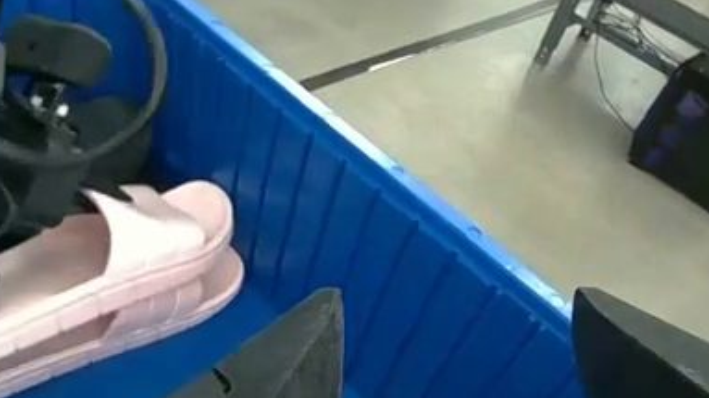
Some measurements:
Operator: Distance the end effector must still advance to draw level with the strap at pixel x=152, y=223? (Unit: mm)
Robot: 289mm
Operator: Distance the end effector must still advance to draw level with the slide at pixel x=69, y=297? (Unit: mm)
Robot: 250mm
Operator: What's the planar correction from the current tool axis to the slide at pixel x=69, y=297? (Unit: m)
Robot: left: 0.237m; down: 0.135m
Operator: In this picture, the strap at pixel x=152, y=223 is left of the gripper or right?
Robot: left
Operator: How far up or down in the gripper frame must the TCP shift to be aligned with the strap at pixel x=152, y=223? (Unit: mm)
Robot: down: 99mm
